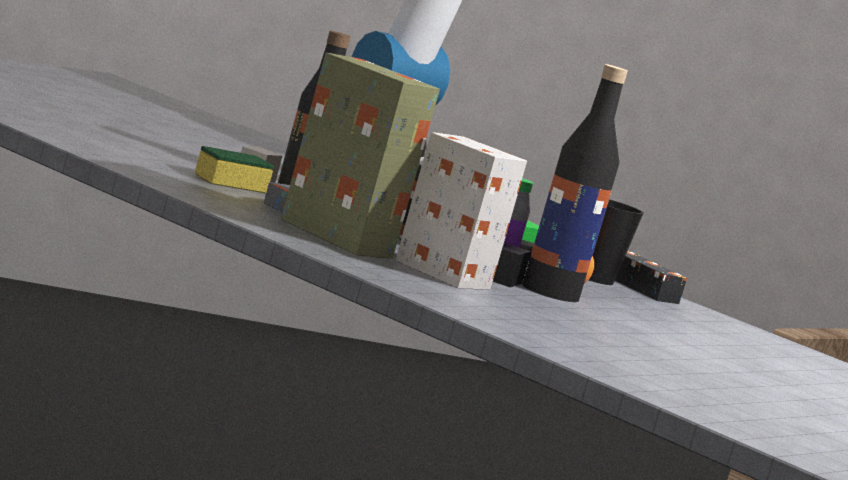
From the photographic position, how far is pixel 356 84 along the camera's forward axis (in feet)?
8.90

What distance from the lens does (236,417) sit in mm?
4879

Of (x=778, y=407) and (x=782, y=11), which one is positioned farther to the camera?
(x=782, y=11)

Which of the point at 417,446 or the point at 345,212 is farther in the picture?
the point at 417,446

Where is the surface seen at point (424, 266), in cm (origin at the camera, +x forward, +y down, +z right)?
(269.5, 3.3, 0.1)

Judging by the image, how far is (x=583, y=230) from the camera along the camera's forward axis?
9.058 ft

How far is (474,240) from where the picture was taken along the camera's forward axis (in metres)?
2.65

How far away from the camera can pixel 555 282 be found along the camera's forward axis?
9.086ft

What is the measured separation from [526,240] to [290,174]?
0.37 meters

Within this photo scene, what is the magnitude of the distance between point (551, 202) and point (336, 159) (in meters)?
0.28

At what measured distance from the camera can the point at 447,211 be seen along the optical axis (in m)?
2.68

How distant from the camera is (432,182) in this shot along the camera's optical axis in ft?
8.84

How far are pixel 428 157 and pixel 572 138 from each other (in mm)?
195

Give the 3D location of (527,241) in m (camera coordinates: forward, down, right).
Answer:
(3.113, 0.002, 0.148)

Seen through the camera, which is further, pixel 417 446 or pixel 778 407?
pixel 417 446

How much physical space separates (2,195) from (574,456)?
158.2 centimetres

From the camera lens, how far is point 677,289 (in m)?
2.99

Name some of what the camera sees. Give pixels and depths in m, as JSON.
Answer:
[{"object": "bottle", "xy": [578, 198], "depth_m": 2.752}]
